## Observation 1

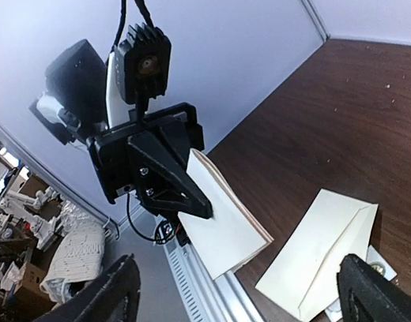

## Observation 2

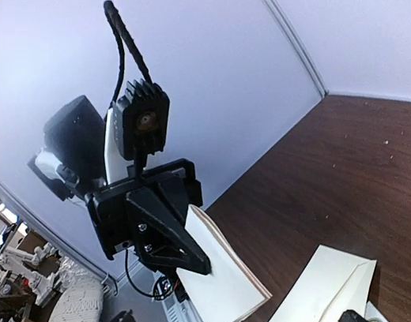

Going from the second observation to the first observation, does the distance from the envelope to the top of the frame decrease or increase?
Decrease
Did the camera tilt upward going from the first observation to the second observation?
Yes
